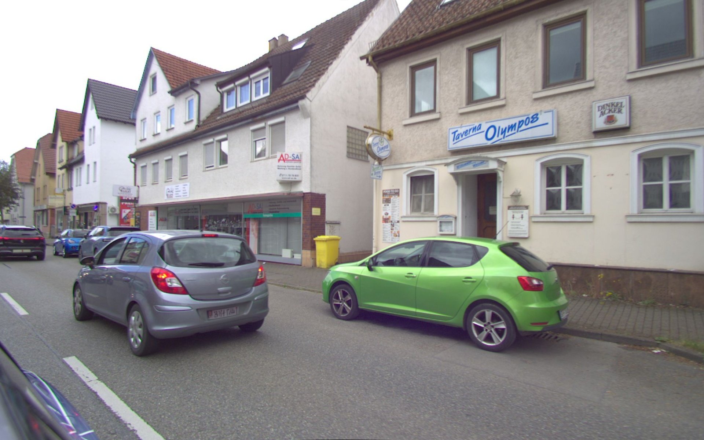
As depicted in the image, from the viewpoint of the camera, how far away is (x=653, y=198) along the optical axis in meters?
6.91

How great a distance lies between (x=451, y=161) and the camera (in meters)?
8.78

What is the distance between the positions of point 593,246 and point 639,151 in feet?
6.25

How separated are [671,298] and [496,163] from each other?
3.91 metres

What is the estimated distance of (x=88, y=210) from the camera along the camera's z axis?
3135cm

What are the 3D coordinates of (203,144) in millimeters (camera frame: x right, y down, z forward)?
(-7085, -3573, 18112)

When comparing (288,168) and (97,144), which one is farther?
(97,144)

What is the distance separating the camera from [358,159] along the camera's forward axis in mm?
14770

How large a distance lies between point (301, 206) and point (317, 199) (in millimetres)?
646

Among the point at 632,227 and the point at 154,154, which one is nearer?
the point at 632,227

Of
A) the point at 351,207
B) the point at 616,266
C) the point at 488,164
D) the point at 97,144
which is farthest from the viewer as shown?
the point at 97,144

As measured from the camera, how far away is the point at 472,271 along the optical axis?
189 inches

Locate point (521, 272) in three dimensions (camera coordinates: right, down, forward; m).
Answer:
(2.15, 0.64, 4.48)

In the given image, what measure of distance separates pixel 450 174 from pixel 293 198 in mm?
6573

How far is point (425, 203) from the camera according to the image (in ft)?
32.8

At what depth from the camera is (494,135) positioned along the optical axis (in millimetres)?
8548

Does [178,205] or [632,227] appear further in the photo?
[178,205]

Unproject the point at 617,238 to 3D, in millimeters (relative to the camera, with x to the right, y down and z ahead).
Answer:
(5254, 374, 7089)

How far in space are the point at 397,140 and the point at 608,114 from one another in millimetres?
5005

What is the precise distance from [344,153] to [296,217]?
9.92ft

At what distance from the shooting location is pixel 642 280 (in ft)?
22.2

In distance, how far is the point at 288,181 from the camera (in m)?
13.6

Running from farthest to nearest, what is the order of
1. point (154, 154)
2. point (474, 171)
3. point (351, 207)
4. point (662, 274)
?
1. point (154, 154)
2. point (351, 207)
3. point (474, 171)
4. point (662, 274)
